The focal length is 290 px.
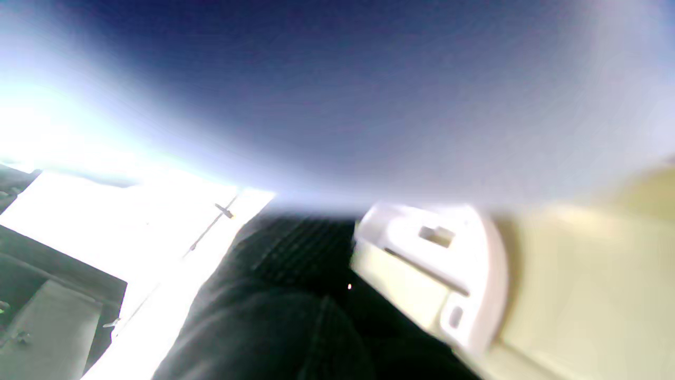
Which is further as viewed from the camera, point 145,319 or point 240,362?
point 145,319

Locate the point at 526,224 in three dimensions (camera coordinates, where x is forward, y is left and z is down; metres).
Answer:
(0.071, -0.046, 0.007)

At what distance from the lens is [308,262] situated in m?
0.068

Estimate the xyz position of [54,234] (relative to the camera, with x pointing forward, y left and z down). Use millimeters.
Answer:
(2775, 2808, 389)

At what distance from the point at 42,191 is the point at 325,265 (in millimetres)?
4020

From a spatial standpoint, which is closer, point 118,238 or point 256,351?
point 256,351

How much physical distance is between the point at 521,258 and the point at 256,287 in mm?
63

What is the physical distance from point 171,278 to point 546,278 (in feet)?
3.456

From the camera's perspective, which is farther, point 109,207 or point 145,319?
point 109,207

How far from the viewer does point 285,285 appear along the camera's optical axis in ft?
0.208

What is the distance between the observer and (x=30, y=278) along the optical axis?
2699 mm

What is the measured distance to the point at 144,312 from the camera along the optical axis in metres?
0.896

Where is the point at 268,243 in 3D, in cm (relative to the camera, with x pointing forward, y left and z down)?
(6.8, 1.7, 1.1)

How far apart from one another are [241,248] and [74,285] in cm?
409.2

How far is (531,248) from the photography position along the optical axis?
7.0 centimetres

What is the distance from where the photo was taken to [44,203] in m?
2.787

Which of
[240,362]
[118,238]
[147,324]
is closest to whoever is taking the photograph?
[240,362]

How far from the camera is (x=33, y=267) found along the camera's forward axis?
2.781 m

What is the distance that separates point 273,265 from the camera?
0.065m

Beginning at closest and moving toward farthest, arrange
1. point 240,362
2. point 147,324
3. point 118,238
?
point 240,362
point 147,324
point 118,238

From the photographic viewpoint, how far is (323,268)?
6.9 centimetres

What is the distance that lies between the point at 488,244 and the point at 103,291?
158.27 inches
